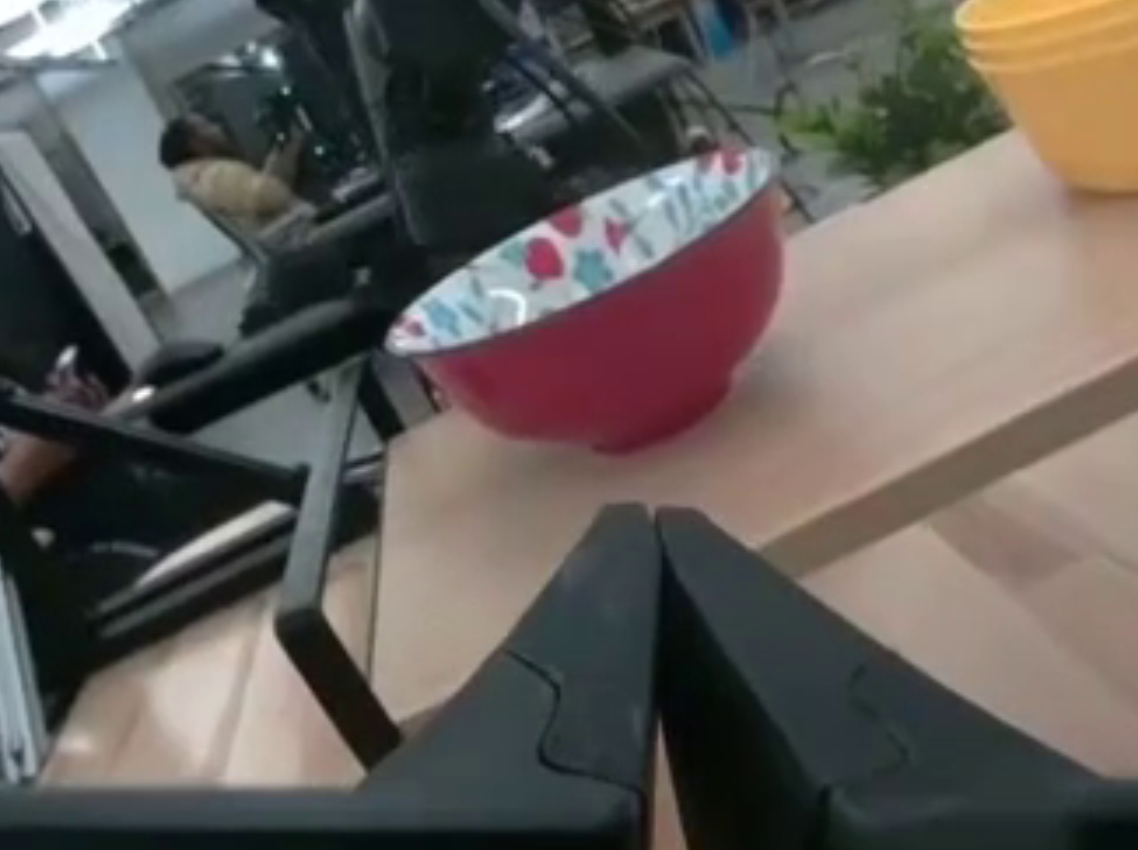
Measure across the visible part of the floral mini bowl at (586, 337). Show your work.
Actual size ≈ 9.3 cm
Edge pixels: (455, 403), (781, 241)
Apparent size = √((781 − 455)² + (403 − 241)²) = 364 px
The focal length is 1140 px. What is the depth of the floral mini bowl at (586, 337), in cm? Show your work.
Distance from the camera = focal length × actual size / apparent size = 1140 × 9.3 / 364 = 29.1 cm
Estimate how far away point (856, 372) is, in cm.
29.9
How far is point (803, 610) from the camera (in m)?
0.081
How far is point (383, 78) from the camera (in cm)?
47.5
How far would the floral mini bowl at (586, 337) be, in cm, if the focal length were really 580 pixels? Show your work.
Distance from the camera = focal length × actual size / apparent size = 580 × 9.3 / 364 = 14.8 cm
